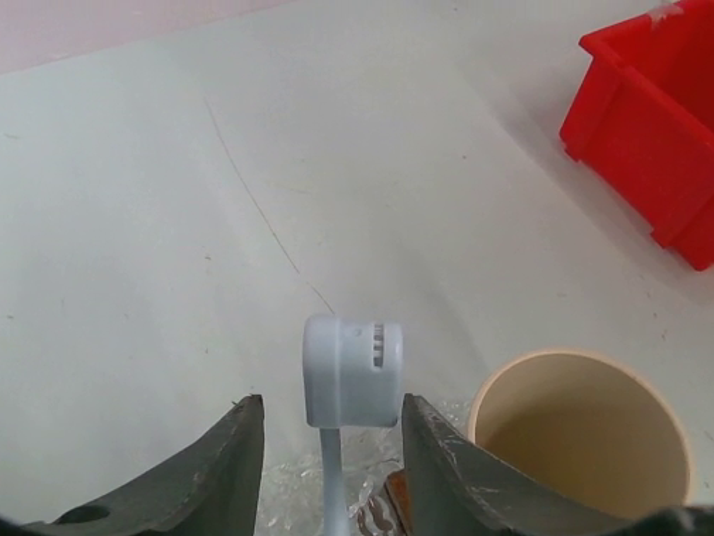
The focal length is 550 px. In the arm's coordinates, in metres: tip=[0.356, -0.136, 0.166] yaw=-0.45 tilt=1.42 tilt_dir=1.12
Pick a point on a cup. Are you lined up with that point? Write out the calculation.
Cup: pixel (569, 417)
Where the gripper would land, going straight down: (332, 406)
Gap right in the image ≈ 0.102 m
Gap up in the image ≈ 0.031 m
Image right, in the arm's axes = (cos(yaw), sin(yaw)) = (cos(-0.45), sin(-0.45)) = (0.900, -0.435)
Image up, in the arm's axes = (-sin(yaw), cos(yaw)) = (0.435, 0.900)
Move = gap right · image right + gap up · image up = 0.102 · (0.900, -0.435) + 0.031 · (0.435, 0.900) = (0.105, -0.016) m
Goal = tip + move = (0.356, -0.136) + (0.105, -0.016) = (0.461, -0.152) m
Length of the move = √(0.105² + (-0.016)²) = 0.106 m
Lined up (within 0.02 m)? 0.106 ≥ 0.02, so no
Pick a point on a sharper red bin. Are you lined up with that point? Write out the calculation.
Sharper red bin: pixel (679, 113)
Where the gripper would land, going straight down: (332, 406)
Gap right in the image ≈ 0.202 m
Gap up in the image ≈ 0.215 m
Image right, in the arm's axes = (cos(yaw), sin(yaw)) = (cos(-0.45), sin(-0.45)) = (0.900, -0.435)
Image up, in the arm's axes = (-sin(yaw), cos(yaw)) = (0.435, 0.900)
Move = gap right · image right + gap up · image up = 0.202 · (0.900, -0.435) + 0.215 · (0.435, 0.900) = (0.275, 0.106) m
Goal = tip + move = (0.356, -0.136) + (0.275, 0.106) = (0.631, -0.030) m
Length of the move = √(0.275² + 0.106²) = 0.295 m
Lined up (within 0.02 m)? 0.295 ≥ 0.02, so no
